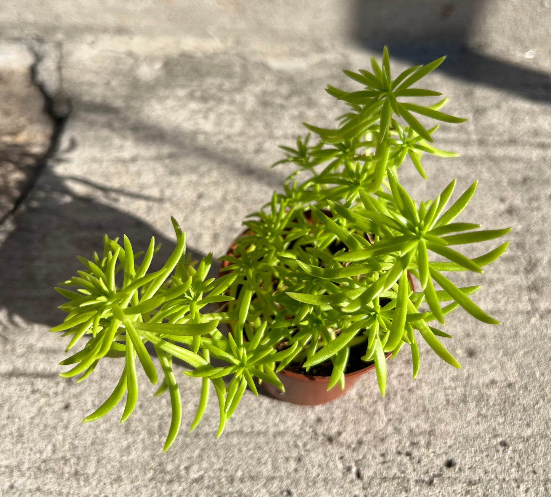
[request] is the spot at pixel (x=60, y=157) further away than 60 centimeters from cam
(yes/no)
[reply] no
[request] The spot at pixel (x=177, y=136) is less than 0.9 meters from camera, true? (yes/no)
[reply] yes
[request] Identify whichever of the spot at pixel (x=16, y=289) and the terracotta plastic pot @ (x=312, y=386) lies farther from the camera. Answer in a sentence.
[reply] In terms of distance to the camera, between the spot at pixel (x=16, y=289) and the terracotta plastic pot @ (x=312, y=386) the larger belongs to the spot at pixel (x=16, y=289).
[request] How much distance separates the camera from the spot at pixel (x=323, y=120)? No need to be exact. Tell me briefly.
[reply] The spot at pixel (x=323, y=120) sits 47 centimeters from the camera.
